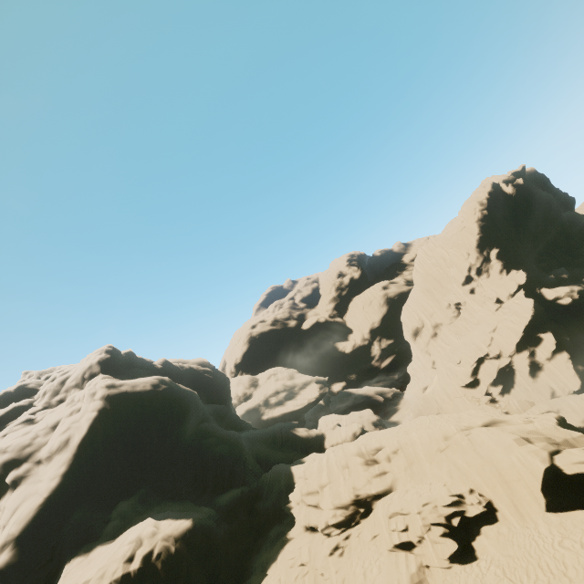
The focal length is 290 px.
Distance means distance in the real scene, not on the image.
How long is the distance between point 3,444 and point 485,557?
149 ft

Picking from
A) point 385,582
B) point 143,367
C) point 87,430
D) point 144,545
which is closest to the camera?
point 385,582

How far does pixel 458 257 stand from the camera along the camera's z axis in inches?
2457

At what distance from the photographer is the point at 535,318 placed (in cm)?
4728

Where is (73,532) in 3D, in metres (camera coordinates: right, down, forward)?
(-17.61, 19.38, 23.53)

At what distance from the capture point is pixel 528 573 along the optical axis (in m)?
12.3

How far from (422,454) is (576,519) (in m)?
9.40

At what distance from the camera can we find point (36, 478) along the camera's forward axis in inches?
1097

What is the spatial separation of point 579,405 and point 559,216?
3823cm

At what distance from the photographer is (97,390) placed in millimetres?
37188

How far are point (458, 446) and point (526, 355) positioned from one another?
37078 millimetres

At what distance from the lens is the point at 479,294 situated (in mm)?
60188

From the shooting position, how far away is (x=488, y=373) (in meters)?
51.0

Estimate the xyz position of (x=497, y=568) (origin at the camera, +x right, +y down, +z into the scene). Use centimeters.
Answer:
(947, 1275, 1345)

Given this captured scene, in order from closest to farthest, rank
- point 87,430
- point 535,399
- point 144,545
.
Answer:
point 144,545, point 87,430, point 535,399

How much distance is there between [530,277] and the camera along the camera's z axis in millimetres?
53406

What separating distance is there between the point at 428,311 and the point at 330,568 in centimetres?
6592

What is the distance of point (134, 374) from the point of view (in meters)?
46.6

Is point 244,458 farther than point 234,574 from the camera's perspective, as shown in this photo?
Yes

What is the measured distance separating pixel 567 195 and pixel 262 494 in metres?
87.7

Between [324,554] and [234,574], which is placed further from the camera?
[234,574]

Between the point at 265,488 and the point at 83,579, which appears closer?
the point at 83,579

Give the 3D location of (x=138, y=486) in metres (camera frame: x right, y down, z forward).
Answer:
(-15.86, 20.10, 30.12)
